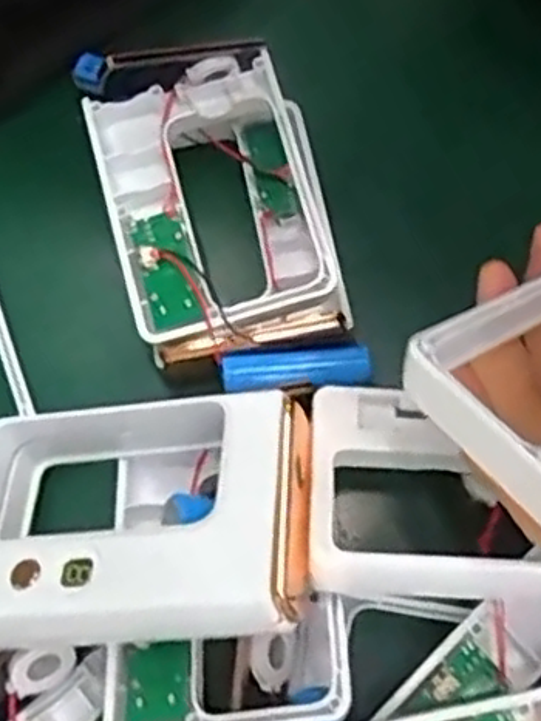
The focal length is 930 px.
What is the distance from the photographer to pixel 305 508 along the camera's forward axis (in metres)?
0.266

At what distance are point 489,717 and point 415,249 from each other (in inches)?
7.32

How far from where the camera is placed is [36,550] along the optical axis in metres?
0.261

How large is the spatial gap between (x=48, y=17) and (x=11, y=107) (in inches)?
1.45

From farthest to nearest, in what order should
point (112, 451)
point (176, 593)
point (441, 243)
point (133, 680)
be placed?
point (441, 243), point (112, 451), point (133, 680), point (176, 593)

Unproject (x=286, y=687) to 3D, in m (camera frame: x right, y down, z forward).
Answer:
(0.005, 0.097, 0.281)

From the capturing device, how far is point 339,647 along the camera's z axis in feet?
0.855

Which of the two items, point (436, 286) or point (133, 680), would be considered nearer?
point (133, 680)

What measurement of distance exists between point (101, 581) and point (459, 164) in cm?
21.3

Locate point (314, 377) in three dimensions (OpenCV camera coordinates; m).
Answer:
(0.015, 0.005, 0.305)

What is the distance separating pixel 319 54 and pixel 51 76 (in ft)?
0.363

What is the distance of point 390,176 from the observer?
0.366 m

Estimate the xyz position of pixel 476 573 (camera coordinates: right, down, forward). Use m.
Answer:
(0.058, 0.060, 0.258)

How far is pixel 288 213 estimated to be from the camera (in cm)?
33.5

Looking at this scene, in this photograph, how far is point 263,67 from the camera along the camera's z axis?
0.328m

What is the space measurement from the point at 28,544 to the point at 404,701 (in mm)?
113

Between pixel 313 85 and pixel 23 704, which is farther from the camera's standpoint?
pixel 313 85

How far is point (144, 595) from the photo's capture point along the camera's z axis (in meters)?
0.246

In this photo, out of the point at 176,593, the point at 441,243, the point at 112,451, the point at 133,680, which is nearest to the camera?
the point at 176,593

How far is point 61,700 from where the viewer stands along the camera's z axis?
0.289 meters

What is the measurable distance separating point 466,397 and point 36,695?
6.55 inches

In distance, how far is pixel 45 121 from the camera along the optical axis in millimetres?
368

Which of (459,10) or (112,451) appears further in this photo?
(459,10)
